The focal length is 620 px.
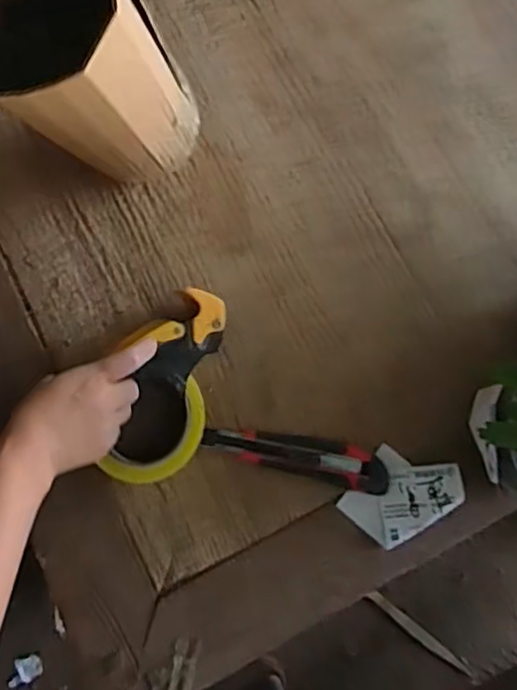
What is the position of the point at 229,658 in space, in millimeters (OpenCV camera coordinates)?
(-33, 274, 623)

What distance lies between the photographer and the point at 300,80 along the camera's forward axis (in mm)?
677

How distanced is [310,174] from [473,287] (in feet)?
0.66

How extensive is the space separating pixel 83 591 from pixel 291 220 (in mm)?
416

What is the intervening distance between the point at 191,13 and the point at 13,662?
1122mm

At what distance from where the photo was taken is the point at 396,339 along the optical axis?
66.0cm

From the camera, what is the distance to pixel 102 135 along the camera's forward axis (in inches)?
16.81

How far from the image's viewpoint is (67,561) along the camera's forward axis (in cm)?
60.6

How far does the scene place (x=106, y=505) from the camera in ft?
2.04

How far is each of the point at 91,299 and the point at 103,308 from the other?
0.63 inches

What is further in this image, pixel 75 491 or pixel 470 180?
pixel 470 180

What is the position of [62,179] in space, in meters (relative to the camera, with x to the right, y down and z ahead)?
(-0.213, -0.180, 0.633)

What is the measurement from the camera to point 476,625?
1.34 meters

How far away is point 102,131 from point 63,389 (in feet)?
0.66

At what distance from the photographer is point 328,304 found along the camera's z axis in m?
0.66

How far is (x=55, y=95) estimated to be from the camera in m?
0.34

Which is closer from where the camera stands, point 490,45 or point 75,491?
point 75,491

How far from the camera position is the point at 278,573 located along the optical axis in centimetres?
63.4

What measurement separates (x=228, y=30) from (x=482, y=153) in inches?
12.41

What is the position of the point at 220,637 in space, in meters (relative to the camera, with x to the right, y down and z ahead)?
(-0.042, 0.258, 0.625)
